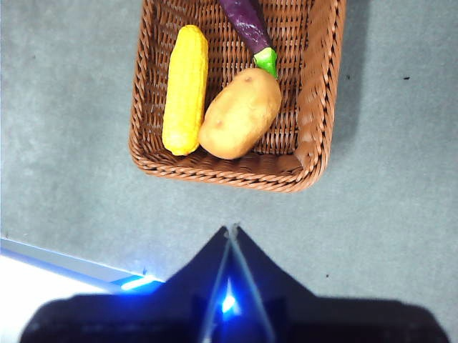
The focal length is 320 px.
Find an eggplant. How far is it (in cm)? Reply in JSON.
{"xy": [247, 29], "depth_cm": 31.0}
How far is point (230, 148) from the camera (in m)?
0.297
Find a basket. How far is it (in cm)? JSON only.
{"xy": [309, 107], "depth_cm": 29.6}
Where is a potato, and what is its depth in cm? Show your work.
Position in the image: (240, 113)
Opposite edges: (208, 152), (273, 76)
Size in the image = √((273 - 208)² + (152 - 76)²) = 100 px
Real size ≈ 9.1 cm
Depth = focal length × real size / size in the image = 320 × 9.1 / 100 = 29.1 cm
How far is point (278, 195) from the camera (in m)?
0.343
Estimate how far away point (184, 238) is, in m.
0.373
